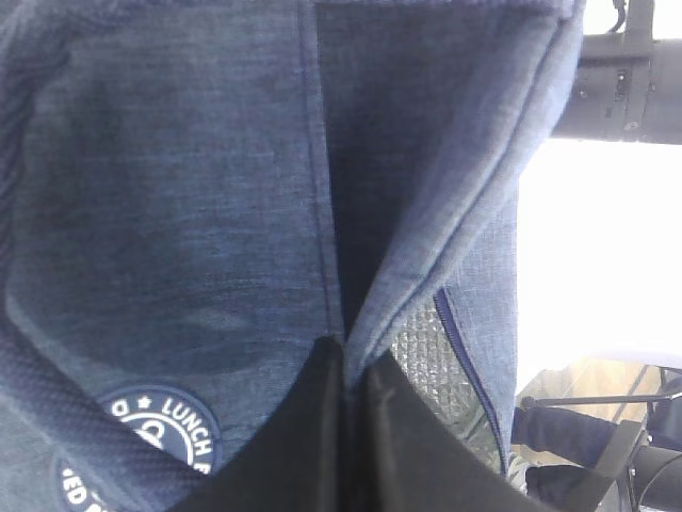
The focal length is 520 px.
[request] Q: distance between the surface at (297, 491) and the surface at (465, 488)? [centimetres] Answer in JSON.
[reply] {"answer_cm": 2.1}
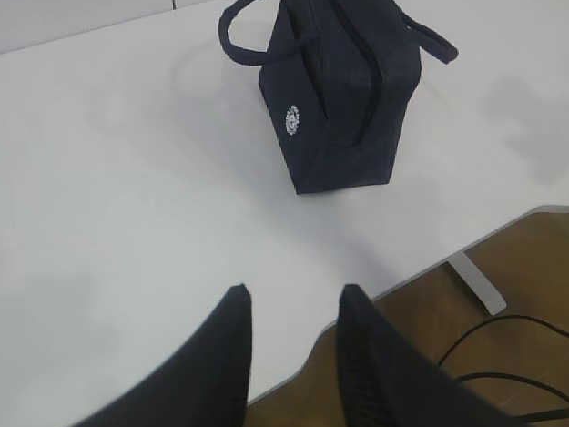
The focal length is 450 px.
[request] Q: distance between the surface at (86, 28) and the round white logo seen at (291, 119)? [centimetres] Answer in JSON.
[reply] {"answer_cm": 38.2}
